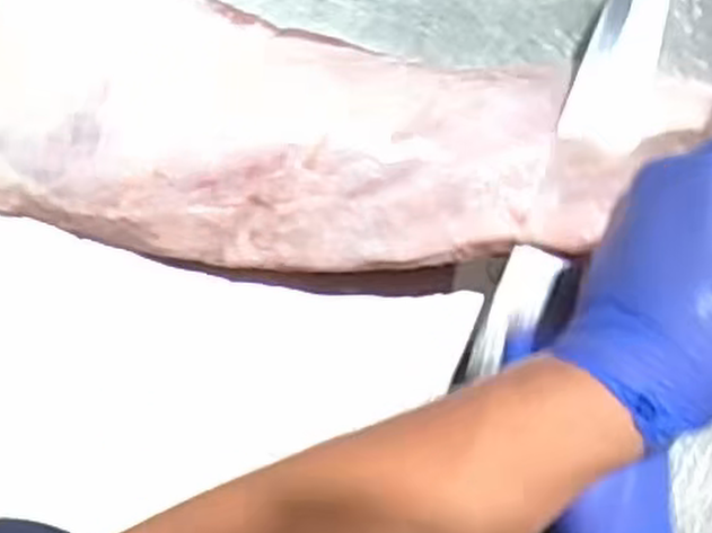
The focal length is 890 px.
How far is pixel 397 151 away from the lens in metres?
0.40

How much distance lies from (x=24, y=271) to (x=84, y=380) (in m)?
0.06

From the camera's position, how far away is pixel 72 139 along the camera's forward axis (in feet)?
1.36

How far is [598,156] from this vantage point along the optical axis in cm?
40.0

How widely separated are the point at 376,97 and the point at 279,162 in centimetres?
5.3

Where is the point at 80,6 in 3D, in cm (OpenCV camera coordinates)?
(-12.6, -11.8, 41.9)

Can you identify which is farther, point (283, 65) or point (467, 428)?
point (283, 65)

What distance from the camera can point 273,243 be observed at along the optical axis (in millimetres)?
421

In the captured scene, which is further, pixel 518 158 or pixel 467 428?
pixel 518 158

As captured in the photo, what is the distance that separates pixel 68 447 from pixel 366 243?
0.19 meters

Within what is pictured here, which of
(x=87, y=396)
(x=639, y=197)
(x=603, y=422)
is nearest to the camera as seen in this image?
(x=603, y=422)

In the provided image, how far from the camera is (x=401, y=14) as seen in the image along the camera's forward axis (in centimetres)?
49.1

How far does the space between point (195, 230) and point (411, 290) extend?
110 millimetres

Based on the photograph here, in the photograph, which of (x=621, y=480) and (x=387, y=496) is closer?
(x=387, y=496)

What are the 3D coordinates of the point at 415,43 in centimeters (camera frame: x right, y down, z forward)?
(3.2, -12.0, 48.9)

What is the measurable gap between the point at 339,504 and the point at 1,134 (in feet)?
0.91

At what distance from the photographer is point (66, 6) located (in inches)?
16.48

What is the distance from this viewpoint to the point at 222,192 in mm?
412

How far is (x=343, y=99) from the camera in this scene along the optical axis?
1.340 feet

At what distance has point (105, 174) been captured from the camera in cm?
41.3

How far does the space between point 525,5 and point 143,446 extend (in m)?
0.31

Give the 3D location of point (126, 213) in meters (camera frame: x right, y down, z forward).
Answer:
(-0.106, -0.024, 0.417)

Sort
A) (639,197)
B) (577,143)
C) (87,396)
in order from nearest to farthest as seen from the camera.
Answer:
(639,197) < (577,143) < (87,396)
